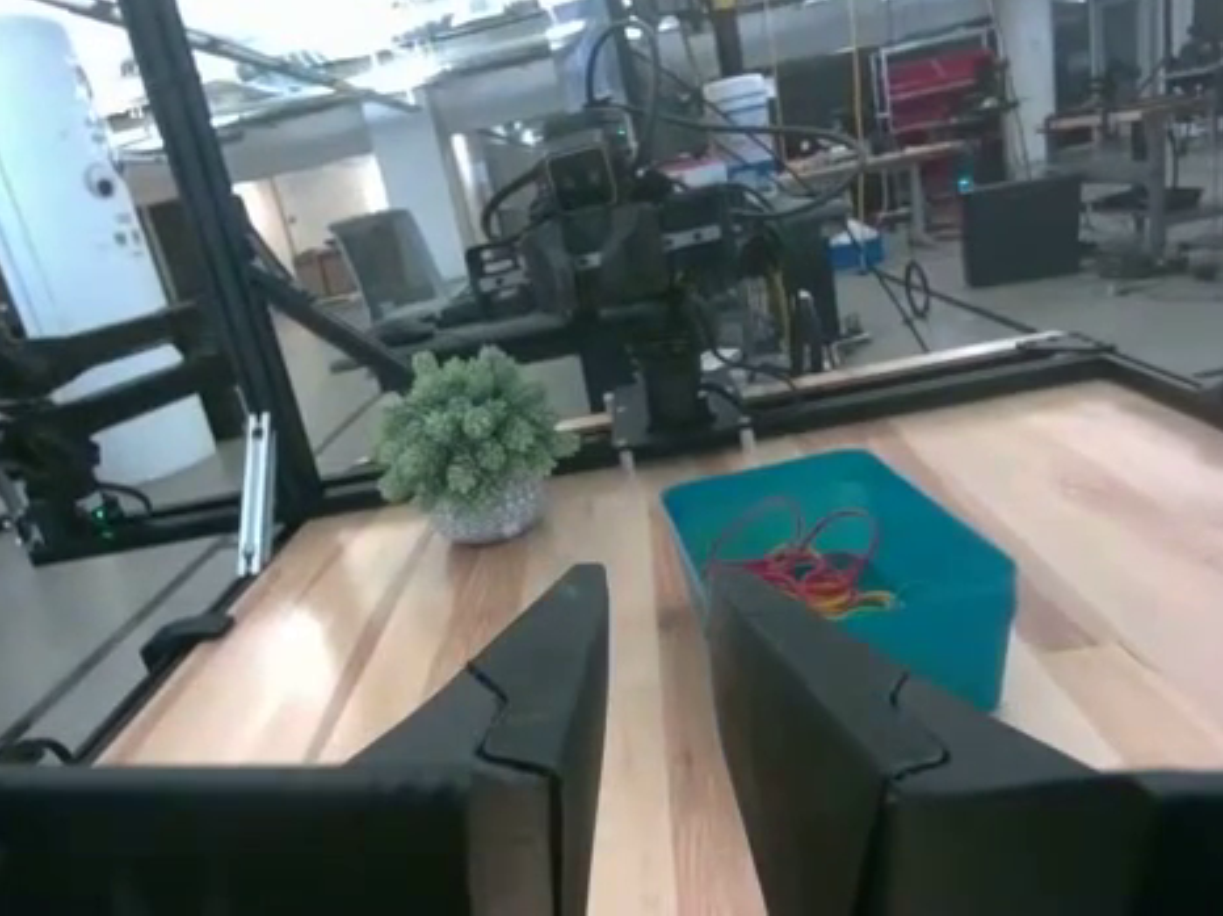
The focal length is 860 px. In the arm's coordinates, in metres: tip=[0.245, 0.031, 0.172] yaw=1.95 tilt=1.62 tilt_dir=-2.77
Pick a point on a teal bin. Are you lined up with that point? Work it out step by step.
Teal bin: at (817, 484)
Spot straight below the gripper: below the picture
Gap right in the picture: about 0.106 m
Gap up in the picture: about 0.377 m
Picture right, in the arm's axes = (cos(yaw), sin(yaw)) = (cos(1.95), sin(1.95)) = (-0.370, 0.929)
Picture up, in the arm's axes = (-sin(yaw), cos(yaw)) = (-0.929, -0.370)
Move = gap right * picture right + gap up * picture up = 0.106 * (-0.370, 0.929) + 0.377 * (-0.929, -0.370) = (-0.389, -0.041) m
New position = tip + move = (0.245, 0.031) + (-0.389, -0.041) = (-0.144, -0.010) m
Length of the move = sqrt((-0.389)^2 + (-0.041)^2) = 0.391 m
Lined up (within 0.02 m)? 0.391 >= 0.02, so no
